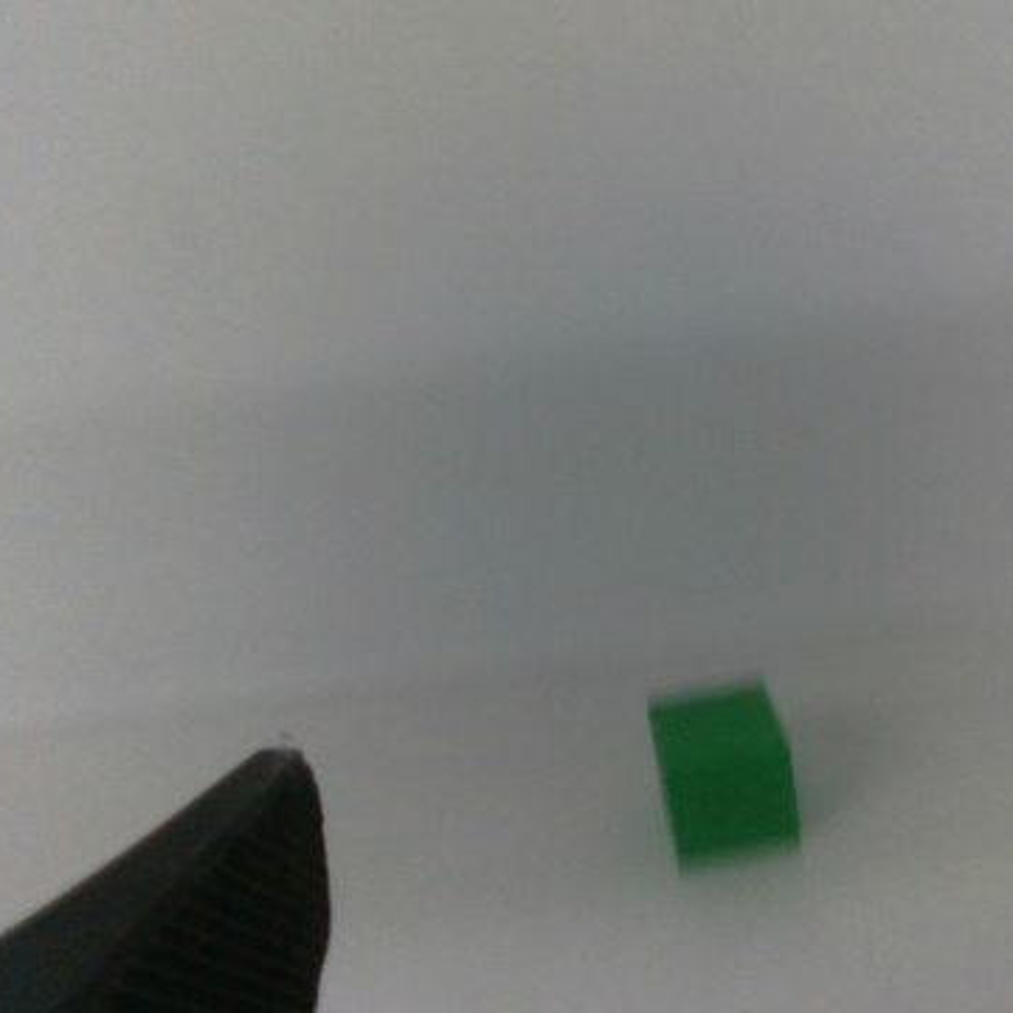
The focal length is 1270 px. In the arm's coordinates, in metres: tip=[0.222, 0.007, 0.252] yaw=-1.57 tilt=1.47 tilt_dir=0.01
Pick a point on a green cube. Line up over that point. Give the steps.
Green cube: at (724, 772)
Going straight down, the gripper lands: below the image
Error right in the image ≈ -0.001 m
Error up in the image ≈ 0.291 m
Image right, in the arm's axes = (cos(yaw), sin(yaw)) = (cos(-1.57), sin(-1.57)) = (0.001, -1.000)
Image up, in the arm's axes = (-sin(yaw), cos(yaw)) = (1.000, 0.001)
Move = error right × image right + error up × image up = -0.001 × (0.001, -1.000) + 0.291 × (1.000, 0.001) = (0.291, 0.001) m
Goal = tip + move = (0.222, 0.007) + (0.291, 0.001) = (0.513, 0.008) m
Distance to move = √(0.291² + 0.001²) = 0.291 m
Lined up before moving (within 0.02 m)? 0.291 ≥ 0.02, so no
